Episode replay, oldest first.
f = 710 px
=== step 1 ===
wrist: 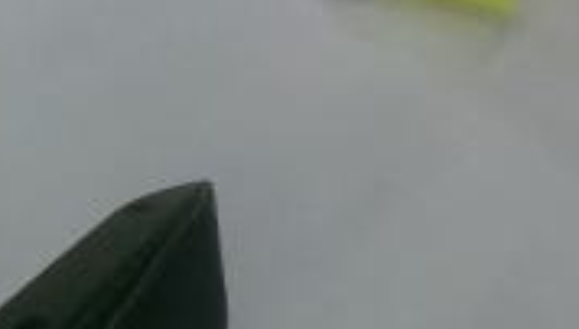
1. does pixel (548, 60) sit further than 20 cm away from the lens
Yep.
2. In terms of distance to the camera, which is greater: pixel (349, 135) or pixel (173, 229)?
pixel (349, 135)
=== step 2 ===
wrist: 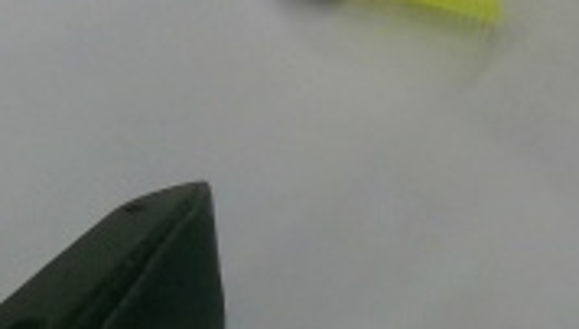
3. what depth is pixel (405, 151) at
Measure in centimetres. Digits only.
22.1
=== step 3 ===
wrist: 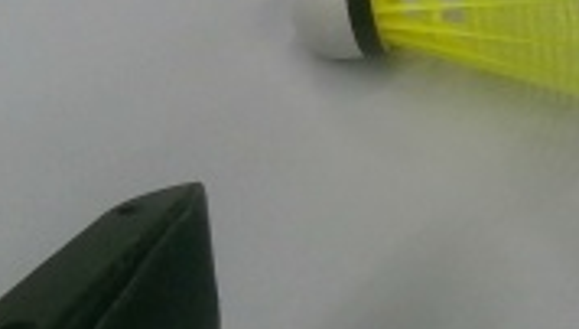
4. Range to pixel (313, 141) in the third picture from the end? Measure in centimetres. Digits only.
25.0
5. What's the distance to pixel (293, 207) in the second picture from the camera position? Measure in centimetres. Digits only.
21.2
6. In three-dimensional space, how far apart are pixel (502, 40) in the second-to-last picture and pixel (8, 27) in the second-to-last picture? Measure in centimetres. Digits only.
16.2
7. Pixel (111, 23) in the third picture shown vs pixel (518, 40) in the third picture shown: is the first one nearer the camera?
Nope.
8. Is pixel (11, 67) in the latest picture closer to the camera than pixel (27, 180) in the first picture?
Yep.
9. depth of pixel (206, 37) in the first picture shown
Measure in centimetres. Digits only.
27.1
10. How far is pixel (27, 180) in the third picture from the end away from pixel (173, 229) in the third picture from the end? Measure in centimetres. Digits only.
17.0
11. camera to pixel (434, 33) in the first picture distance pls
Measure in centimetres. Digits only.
27.3
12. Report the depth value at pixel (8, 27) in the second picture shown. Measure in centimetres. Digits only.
24.5
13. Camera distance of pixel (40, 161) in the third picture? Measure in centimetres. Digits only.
17.9
